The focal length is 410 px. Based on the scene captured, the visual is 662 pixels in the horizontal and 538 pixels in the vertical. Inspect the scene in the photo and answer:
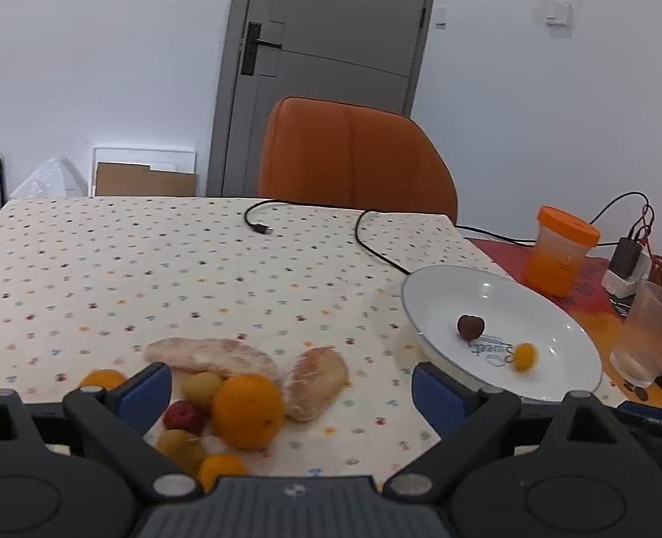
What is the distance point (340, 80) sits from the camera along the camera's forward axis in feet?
5.41

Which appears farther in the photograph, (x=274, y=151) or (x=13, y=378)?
(x=274, y=151)

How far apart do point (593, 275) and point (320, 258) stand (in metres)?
0.56

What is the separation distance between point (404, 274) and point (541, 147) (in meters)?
0.90

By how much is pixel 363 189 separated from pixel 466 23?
109.7 cm

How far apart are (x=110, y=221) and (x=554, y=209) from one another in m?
0.61

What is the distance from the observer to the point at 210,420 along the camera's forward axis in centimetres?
22.1

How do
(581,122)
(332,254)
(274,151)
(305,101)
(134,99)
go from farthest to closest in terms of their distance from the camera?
(134,99) > (581,122) > (305,101) > (274,151) > (332,254)

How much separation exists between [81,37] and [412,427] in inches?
70.66

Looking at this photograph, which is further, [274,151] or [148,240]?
[274,151]

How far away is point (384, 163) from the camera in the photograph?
81.8cm

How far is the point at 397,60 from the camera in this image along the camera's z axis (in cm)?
166.4

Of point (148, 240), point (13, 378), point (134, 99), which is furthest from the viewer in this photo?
point (134, 99)

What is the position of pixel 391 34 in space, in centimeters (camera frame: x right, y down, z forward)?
(29.4, -105.7, 159.9)

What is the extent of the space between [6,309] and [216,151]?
1.50 meters

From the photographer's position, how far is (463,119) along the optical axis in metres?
1.44

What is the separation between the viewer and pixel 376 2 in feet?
4.95

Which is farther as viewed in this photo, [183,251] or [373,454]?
[183,251]

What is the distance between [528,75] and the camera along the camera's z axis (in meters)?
1.08

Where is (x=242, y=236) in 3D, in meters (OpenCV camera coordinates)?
(-0.104, -0.038, 0.468)

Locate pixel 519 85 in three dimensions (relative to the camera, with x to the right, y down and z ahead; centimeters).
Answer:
(62.9, -59.6, 112.7)

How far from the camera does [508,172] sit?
122.2cm

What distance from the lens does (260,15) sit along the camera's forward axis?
1.42m
